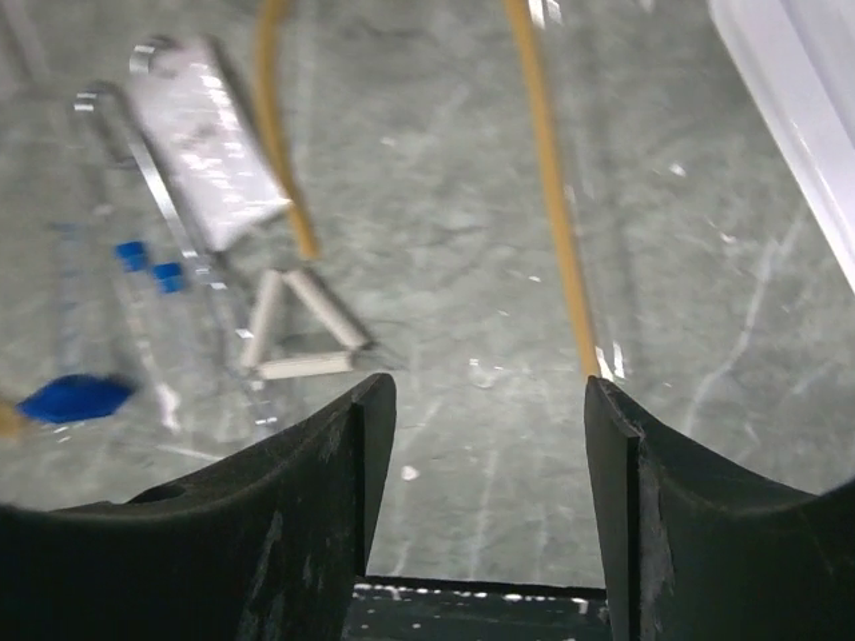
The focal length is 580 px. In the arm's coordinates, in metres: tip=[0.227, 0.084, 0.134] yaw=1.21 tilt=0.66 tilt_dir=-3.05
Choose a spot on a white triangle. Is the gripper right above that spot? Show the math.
White triangle: pixel (329, 361)
Spot straight below the gripper: (590, 283)
Offset right in the image ≈ -0.134 m
Offset up in the image ≈ -0.049 m
Image right, in the arm's axes = (cos(yaw), sin(yaw)) = (cos(1.21), sin(1.21)) = (0.353, 0.936)
Image up, in the arm's axes = (-sin(yaw), cos(yaw)) = (-0.936, 0.353)
Move = offset right × image right + offset up × image up = -0.134 × (0.353, 0.936) + (-0.049) × (-0.936, 0.353) = (-0.001, -0.143) m
New position = tip + move = (0.227, 0.084) + (-0.001, -0.143) = (0.226, -0.059) m
Distance to move = √((-0.001)² + (-0.143)²) = 0.143 m
Lined up (within 0.02 m)? 0.143 ≥ 0.02, so no
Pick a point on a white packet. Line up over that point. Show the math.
White packet: pixel (191, 120)
Spot straight below the gripper: (590, 283)
Offset right in the image ≈ -0.208 m
Offset up in the image ≈ 0.074 m
Image right, in the arm's axes = (cos(yaw), sin(yaw)) = (cos(1.21), sin(1.21)) = (0.353, 0.936)
Image up, in the arm's axes = (-sin(yaw), cos(yaw)) = (-0.936, 0.353)
Move = offset right × image right + offset up × image up = -0.208 × (0.353, 0.936) + 0.074 × (-0.936, 0.353) = (-0.143, -0.169) m
New position = tip + move = (0.227, 0.084) + (-0.143, -0.169) = (0.084, -0.085) m
Distance to move = √((-0.143)² + (-0.169)²) = 0.221 m
Lined up already (within 0.02 m)? 0.221 ≥ 0.02, so no
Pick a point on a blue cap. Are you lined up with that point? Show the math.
Blue cap: pixel (128, 250)
Spot straight below the gripper: (590, 283)
Offset right in the image ≈ -0.275 m
Offset up in the image ≈ 0.003 m
Image right, in the arm's axes = (cos(yaw), sin(yaw)) = (cos(1.21), sin(1.21)) = (0.353, 0.936)
Image up, in the arm's axes = (-sin(yaw), cos(yaw)) = (-0.936, 0.353)
Move = offset right × image right + offset up × image up = -0.275 × (0.353, 0.936) + 0.003 × (-0.936, 0.353) = (-0.100, -0.256) m
New position = tip + move = (0.227, 0.084) + (-0.100, -0.256) = (0.127, -0.172) m
Distance to move = √((-0.100)² + (-0.256)²) = 0.275 m
Lined up (within 0.02 m)? 0.275 ≥ 0.02, so no
